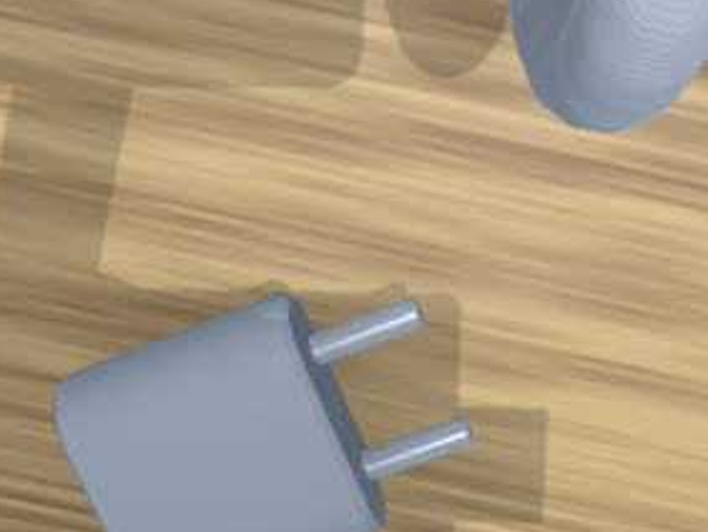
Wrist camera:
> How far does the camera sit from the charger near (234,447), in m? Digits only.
0.132
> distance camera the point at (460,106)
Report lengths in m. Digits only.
0.133
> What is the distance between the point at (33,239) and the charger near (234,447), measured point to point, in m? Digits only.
0.043
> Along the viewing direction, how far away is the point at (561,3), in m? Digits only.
0.089
